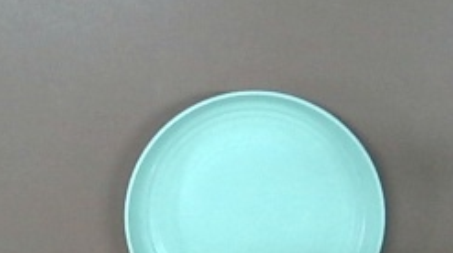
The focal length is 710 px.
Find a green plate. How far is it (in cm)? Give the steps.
Location: (255, 215)
Endpoints: (123, 217), (386, 217)
Size in the image = 386 - 123 = 263 px
Actual size ~ 20.0 cm
Depth = focal length * actual size / size in the image = 710 * 20.0 / 263 = 54.0 cm
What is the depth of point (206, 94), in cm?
55.2
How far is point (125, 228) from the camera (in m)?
0.548
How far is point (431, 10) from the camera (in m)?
0.529
